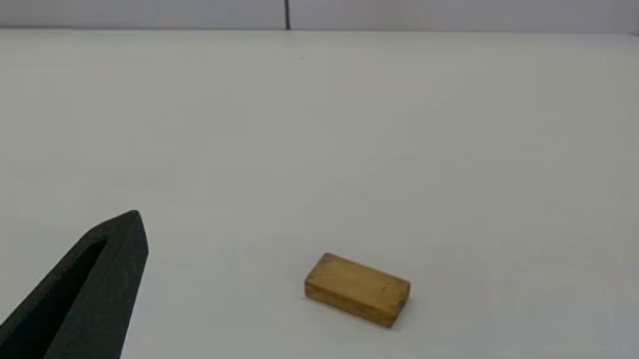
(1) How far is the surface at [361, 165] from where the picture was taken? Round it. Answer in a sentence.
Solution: The camera is 57 cm from the surface at [361, 165].
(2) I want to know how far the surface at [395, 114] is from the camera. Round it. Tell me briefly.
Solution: Roughly 64 cm.
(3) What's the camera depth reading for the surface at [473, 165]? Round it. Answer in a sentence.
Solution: The depth is 57 cm.
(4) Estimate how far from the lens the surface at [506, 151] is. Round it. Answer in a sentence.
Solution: Its depth is about 58 cm.
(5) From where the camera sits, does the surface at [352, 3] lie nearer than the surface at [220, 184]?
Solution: No
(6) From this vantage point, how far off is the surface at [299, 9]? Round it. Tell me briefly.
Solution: About 77 cm.
